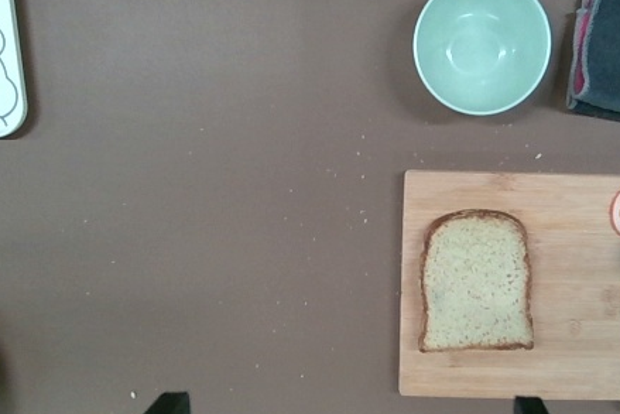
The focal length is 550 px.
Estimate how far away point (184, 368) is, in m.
0.59
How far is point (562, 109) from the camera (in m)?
0.53
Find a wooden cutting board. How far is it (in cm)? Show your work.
Pixel: (579, 359)
Edges: (565, 399), (570, 176)
Apparent size = √((570 - 565)² + (399 - 176)²) = 223 px
Physical size ≈ 23.6 cm
Depth = focal length · physical size / apparent size = 550 · 23.6 / 223 = 58.2 cm
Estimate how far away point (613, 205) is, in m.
0.53
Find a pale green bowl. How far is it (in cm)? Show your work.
Pixel: (482, 30)
Edges: (414, 44), (550, 44)
Apparent size = 550 - 414 = 136 px
Physical size ≈ 11.8 cm
Depth = focal length · physical size / apparent size = 550 · 11.8 / 136 = 47.7 cm
